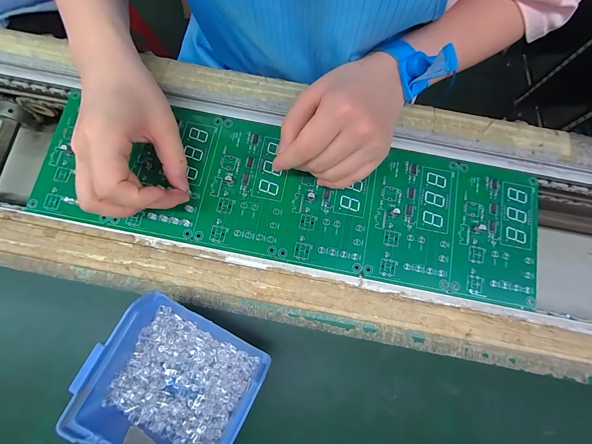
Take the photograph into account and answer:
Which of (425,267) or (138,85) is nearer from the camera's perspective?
(138,85)

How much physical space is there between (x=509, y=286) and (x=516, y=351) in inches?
2.12

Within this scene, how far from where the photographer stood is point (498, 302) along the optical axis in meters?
0.245

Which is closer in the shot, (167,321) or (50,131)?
(167,321)

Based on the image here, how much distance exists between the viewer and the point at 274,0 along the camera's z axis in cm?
21.5

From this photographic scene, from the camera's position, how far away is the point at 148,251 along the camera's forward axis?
0.240 metres

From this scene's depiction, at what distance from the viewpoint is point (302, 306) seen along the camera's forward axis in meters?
0.233

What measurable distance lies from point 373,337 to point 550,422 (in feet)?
0.499

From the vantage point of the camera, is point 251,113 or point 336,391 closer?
point 336,391

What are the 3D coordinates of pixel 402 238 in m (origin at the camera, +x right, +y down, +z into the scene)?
(0.096, 0.015, 0.256)

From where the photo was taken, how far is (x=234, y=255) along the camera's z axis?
0.246m

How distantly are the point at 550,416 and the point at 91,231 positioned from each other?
408 millimetres

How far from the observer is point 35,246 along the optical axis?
0.240m

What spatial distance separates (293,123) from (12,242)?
25.8 centimetres

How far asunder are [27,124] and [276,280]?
38.8 centimetres

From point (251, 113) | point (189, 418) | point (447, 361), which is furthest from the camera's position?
point (251, 113)

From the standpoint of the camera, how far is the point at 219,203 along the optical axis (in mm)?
260

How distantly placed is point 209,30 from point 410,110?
9.46 inches

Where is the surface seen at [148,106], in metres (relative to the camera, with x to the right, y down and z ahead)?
(-0.112, -0.088, 0.214)

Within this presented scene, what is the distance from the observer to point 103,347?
0.181 m

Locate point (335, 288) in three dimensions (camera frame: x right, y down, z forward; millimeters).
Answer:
(33, 56, 237)

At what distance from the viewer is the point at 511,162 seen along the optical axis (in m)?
0.271

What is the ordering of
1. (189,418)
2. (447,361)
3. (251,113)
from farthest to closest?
(251,113) → (447,361) → (189,418)
